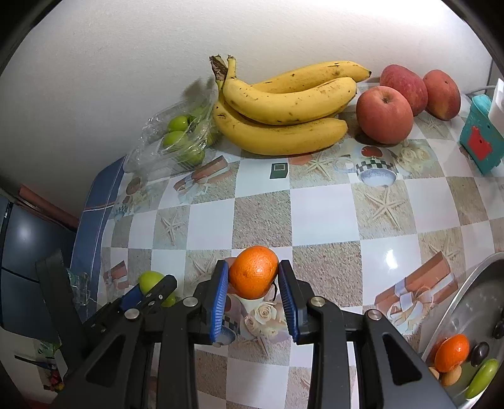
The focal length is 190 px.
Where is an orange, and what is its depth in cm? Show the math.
Pixel: (252, 273)
Edges: (238, 295), (268, 248)
Span in pixels = sqrt((268 - 238)^2 + (295 - 248)^2) = 56 px
Physical span: about 3.5 cm
Depth = focal length * physical span / span in pixels = 190 * 3.5 / 56 = 11.9 cm
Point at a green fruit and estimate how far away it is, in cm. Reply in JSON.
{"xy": [179, 122], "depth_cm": 30.6}
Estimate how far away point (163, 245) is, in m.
0.25
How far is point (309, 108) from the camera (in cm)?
17.5
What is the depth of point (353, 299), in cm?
14.5
